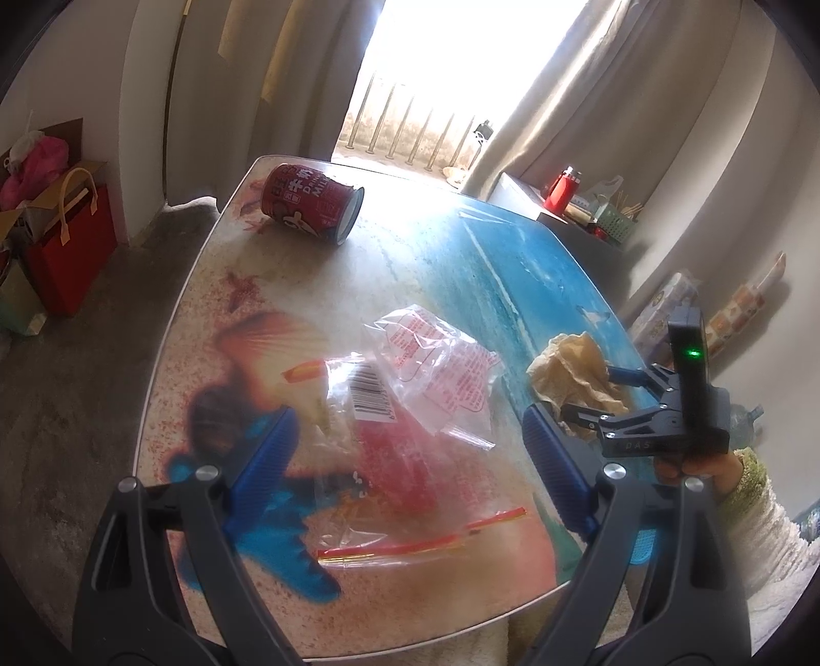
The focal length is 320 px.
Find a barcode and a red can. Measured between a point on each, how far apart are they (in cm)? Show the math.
Barcode: at (371, 401), depth ≈ 17.0 cm
Red can: at (300, 197), depth ≈ 26.1 cm
Offset across the image ≈ 18.0 cm
Depth offset = 26.1 - 17.0 = 9.1 cm
Straight-line distance = sqrt(offset across the image^2 + depth offset^2) = sqrt(18.0^2 + 9.1^2) = 20.2 cm
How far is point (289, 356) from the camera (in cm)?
20.9
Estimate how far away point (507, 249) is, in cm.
45.6
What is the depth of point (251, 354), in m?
0.198
